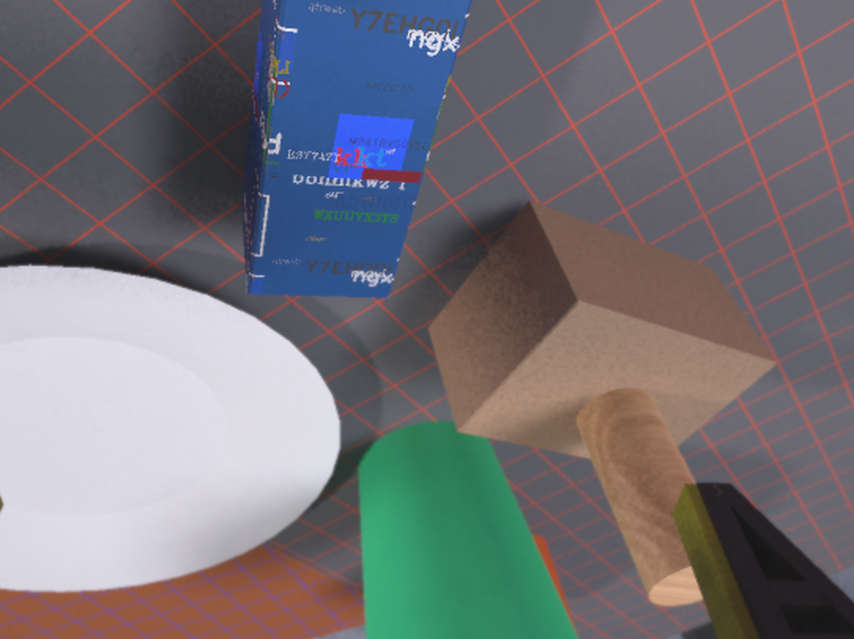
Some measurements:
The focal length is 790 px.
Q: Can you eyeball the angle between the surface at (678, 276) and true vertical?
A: 0 degrees.
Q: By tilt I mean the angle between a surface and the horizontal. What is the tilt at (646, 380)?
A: 0 degrees.
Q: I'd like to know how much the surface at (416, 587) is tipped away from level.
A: 84 degrees.
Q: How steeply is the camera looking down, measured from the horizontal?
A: 42 degrees.
